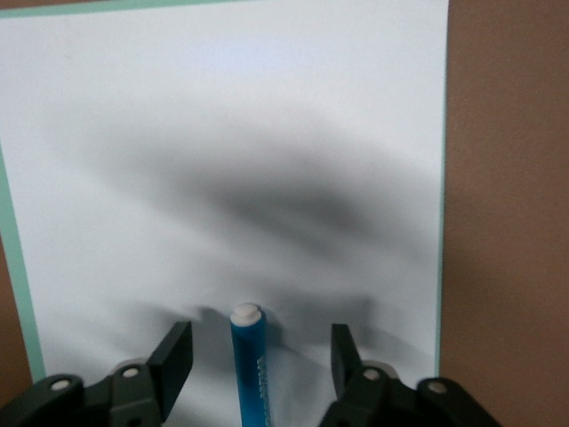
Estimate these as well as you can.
Seen from the camera, the blue marker at (251, 365) lies at a depth of 16.7 cm.
From where the picture was taken, the surface at (29, 259) is about 17.9 cm away.
Relative to the camera, the surface at (460, 22) sits at a depth of 14.7 cm.
Measured from the camera, the surface at (235, 404) is 18.7 cm away.
Along the camera's viewing axis, the surface at (515, 77) is 14.9 cm out.
